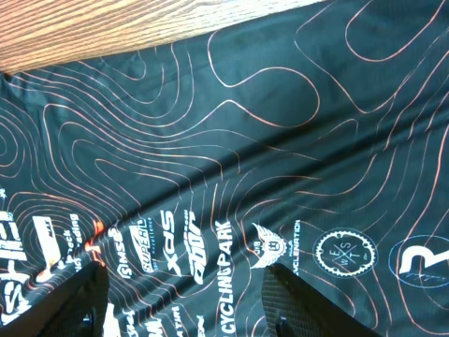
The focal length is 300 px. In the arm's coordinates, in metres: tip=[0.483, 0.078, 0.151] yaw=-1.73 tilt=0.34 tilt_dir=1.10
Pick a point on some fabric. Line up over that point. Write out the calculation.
Fabric: at (254, 145)
Where the gripper would land: (249, 150)
Gap right in the image ≈ 0.003 m
Gap up in the image ≈ 0.005 m
Image right, in the arm's axes = (cos(yaw), sin(yaw)) = (cos(-1.73), sin(-1.73)) = (-0.159, -0.987)
Image up, in the arm's axes = (-sin(yaw), cos(yaw)) = (0.987, -0.159)
Move = gap right * image right + gap up * image up = 0.003 * (-0.159, -0.987) + 0.005 * (0.987, -0.159) = (0.004, -0.004) m
Target = tip + move = (0.483, 0.078) + (0.004, -0.004) = (0.487, 0.074) m
Length of the move = sqrt(0.004^2 + (-0.004)^2) = 0.006 m
Lined up already (within 0.02 m)? 0.006 < 0.02, so yes
